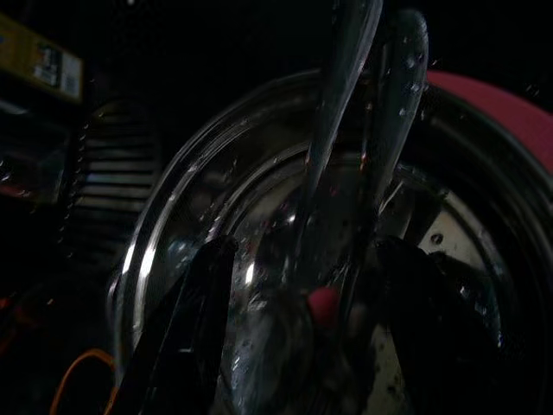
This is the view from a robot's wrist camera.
Question: Need the camera-distance difference: the spot at (248, 184) minus the spot at (305, 352). In centimetres, please. No need to be exact.
Answer: 4

Question: Need the camera-distance difference: the spot at (20, 62) minus the spot at (195, 219). In centimetres, please. No need to be exact.
Answer: 16

Question: Need the camera-distance difference: the spot at (264, 332) minus the spot at (486, 153). In centimetres, please. No need to be exact.
Answer: 4

Question: Tell me the distance from the camera to the spot at (187, 300). In centimetres, please. No need to be exact.
Answer: 7

Question: Estimate the distance that separates the spot at (264, 332) and the spot at (305, 352). In centimetres, please. No need to be exact.
Answer: 2

Question: Work out how far the spot at (187, 300) is from the spot at (248, 184). In centimetres, please. No need to be exact.
Answer: 9

